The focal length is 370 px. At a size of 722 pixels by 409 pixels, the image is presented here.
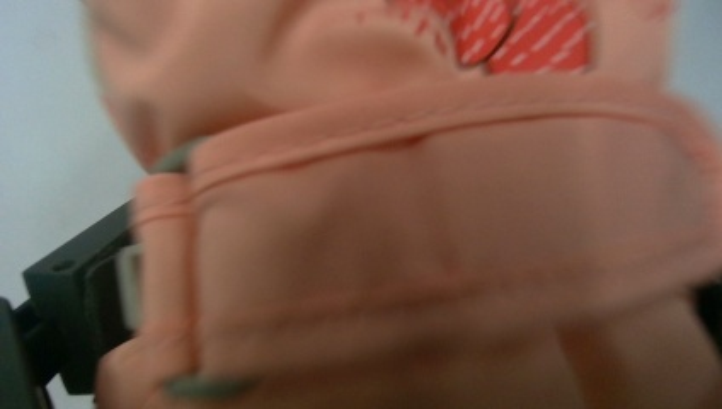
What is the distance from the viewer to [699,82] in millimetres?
125

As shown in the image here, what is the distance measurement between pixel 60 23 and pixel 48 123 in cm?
3.8

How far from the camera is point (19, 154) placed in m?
0.120

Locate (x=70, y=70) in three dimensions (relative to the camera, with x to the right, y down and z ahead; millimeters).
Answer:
(-100, -46, 126)

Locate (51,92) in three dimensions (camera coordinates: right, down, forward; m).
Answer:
(-0.105, -0.038, 0.124)

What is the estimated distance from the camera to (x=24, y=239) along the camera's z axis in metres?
0.116

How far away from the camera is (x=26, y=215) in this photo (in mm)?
117

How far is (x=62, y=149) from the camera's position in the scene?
4.77 inches

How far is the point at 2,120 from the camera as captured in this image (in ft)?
0.399

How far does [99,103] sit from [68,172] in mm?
26

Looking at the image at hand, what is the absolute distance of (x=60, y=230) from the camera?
11.6 cm

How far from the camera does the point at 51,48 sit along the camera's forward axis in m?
0.127

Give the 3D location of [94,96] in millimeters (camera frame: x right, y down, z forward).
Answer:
(-91, -37, 125)

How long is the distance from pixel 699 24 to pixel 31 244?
0.242m

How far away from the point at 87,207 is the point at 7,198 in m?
0.025

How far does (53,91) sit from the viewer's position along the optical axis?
125mm
